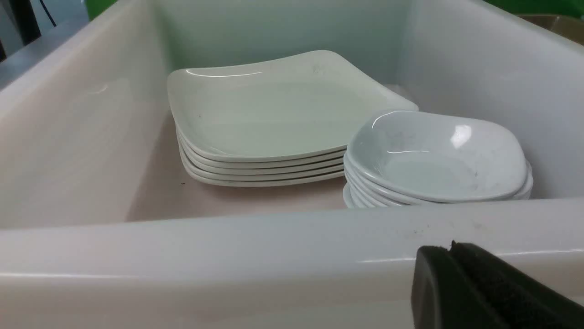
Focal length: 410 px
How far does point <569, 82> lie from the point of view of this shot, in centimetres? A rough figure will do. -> 29 cm
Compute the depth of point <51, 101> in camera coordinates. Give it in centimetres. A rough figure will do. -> 27 cm
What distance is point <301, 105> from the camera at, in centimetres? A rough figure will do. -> 49 cm
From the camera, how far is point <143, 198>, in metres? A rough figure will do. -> 0.39 m
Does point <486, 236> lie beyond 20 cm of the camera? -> No
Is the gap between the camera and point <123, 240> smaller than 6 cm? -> No
